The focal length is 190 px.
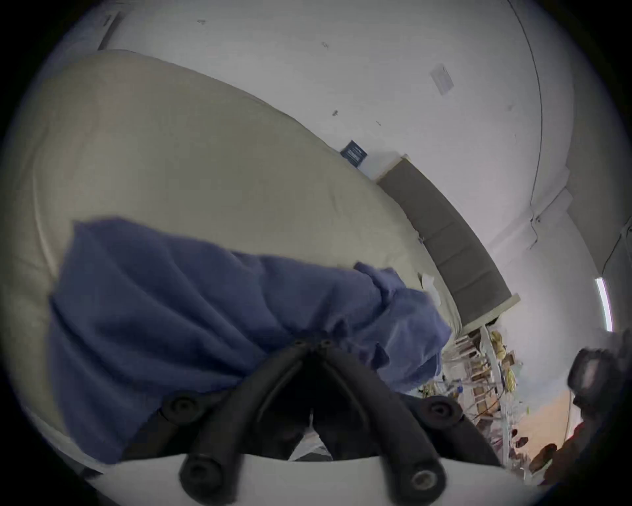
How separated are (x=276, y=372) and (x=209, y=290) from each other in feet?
0.24

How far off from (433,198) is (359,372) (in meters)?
1.17

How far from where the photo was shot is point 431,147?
120.4cm

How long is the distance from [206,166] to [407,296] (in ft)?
0.98

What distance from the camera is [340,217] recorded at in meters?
0.39

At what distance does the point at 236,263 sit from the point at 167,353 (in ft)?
0.26

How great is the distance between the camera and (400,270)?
47.5 centimetres

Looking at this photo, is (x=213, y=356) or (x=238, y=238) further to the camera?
(x=238, y=238)

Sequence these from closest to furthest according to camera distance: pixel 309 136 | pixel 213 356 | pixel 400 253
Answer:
pixel 213 356
pixel 400 253
pixel 309 136

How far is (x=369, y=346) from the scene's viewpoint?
5.92 inches

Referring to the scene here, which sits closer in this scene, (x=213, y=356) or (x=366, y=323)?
(x=213, y=356)

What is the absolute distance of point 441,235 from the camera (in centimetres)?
86.3

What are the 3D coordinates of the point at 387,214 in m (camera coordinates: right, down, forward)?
(0.321, -0.175, 0.786)

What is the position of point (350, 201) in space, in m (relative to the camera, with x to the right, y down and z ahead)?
(0.096, -0.148, 0.512)

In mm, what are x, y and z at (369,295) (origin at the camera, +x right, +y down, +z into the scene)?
(57, 44, 192)

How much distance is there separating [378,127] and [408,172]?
377 millimetres

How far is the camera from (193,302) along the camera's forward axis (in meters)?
0.10

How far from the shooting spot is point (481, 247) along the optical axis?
2.270 feet

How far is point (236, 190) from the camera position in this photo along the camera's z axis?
215mm

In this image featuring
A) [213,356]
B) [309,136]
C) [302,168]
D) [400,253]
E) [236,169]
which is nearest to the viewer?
[213,356]

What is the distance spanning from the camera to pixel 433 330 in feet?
0.58

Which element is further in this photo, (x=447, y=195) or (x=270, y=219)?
(x=447, y=195)

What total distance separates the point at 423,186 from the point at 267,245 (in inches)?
46.19
